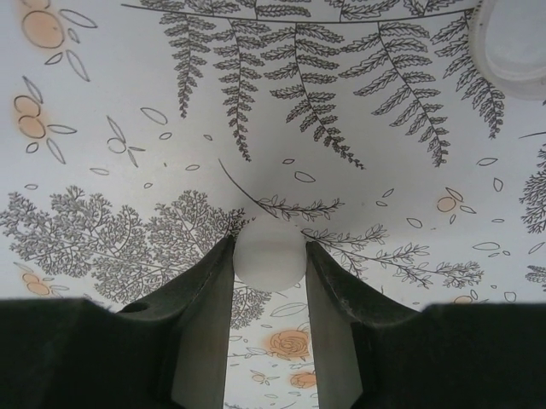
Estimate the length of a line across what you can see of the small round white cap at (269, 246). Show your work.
Real size ≈ 3.2 cm
Endpoints: (269, 216), (269, 291)
Size in the image = 291 − 216 = 75 px
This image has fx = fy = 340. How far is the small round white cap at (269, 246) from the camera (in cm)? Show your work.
Distance from the camera = focal length × real size / size in the image = 340 × 3.2 / 75 = 14.5 cm
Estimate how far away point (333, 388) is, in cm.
8.0
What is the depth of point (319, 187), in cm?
13.3
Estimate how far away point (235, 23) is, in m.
0.102
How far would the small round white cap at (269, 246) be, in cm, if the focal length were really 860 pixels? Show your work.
Distance from the camera = focal length × real size / size in the image = 860 × 3.2 / 75 = 36.7 cm
